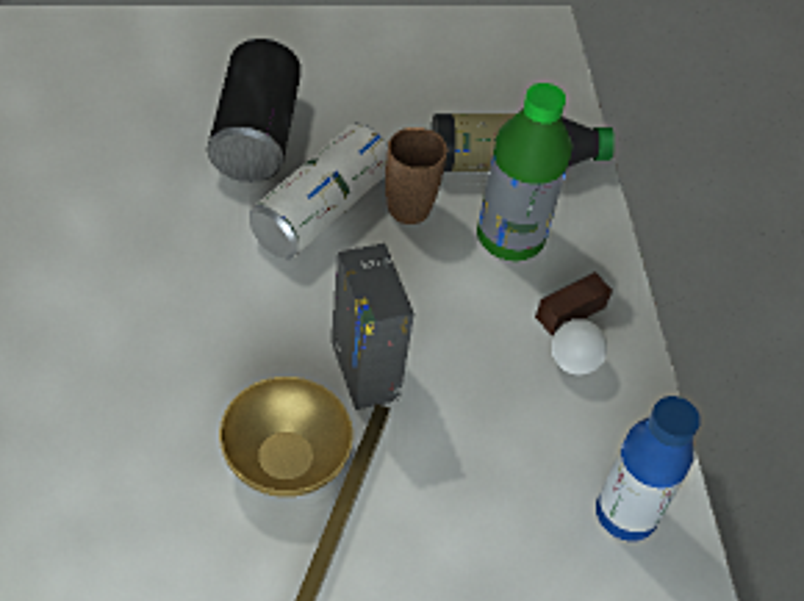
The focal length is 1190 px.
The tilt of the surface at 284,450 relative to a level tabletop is 0 deg.
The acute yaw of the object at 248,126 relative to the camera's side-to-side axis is 85 deg.
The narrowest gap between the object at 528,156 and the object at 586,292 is 51 mm.
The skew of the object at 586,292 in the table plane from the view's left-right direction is 34 deg.
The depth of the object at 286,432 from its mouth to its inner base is 33 mm.
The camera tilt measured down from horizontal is 53 deg.
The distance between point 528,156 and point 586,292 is 125 mm.
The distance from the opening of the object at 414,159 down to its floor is 67 mm.
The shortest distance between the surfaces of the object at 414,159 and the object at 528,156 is 37 mm.
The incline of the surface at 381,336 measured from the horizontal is 89 deg.
